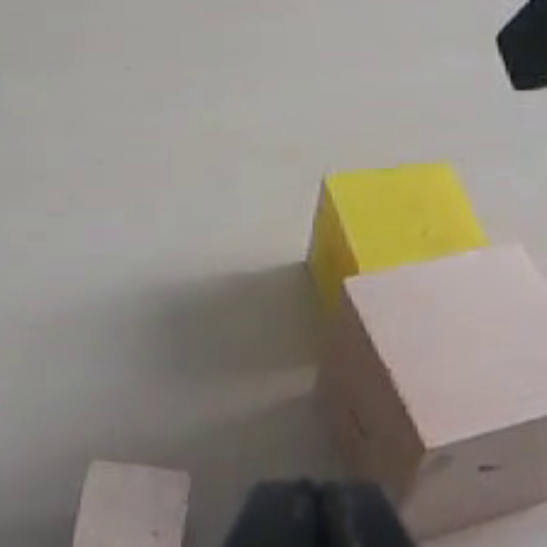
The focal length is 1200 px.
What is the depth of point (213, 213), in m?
0.58
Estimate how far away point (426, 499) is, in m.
0.45
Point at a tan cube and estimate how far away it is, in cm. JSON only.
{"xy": [462, 396], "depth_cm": 43.4}
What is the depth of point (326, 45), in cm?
67.4
